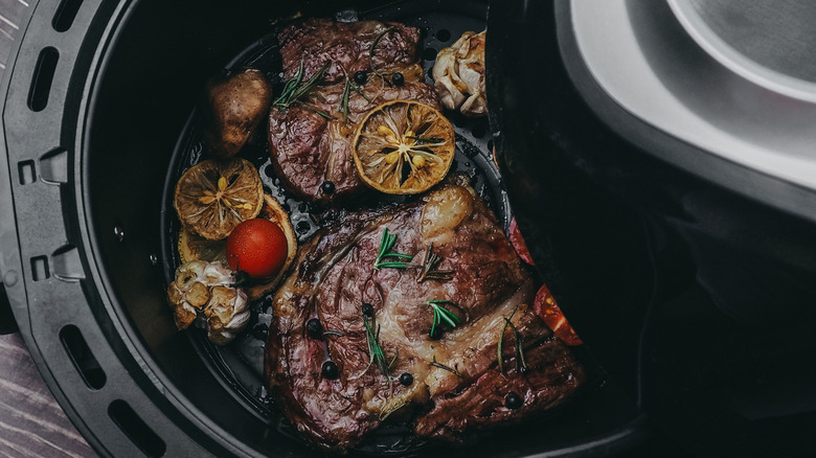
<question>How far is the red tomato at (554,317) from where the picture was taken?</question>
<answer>About 40.3 centimeters from the camera.</answer>
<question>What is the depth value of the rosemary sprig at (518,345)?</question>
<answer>I'd estimate 39.6 centimeters.</answer>
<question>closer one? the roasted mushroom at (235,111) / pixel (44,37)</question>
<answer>Going with pixel (44,37).</answer>
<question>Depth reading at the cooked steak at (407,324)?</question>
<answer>Roughly 40.0 centimeters.</answer>
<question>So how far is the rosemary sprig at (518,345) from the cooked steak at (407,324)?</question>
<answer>Looks like 5.6 centimeters.</answer>
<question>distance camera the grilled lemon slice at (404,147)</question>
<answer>I'd estimate 41.3 centimeters.</answer>
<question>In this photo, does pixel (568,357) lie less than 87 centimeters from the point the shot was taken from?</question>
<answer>Yes</answer>
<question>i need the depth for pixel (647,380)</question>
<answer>I'd estimate 26.1 centimeters.</answer>
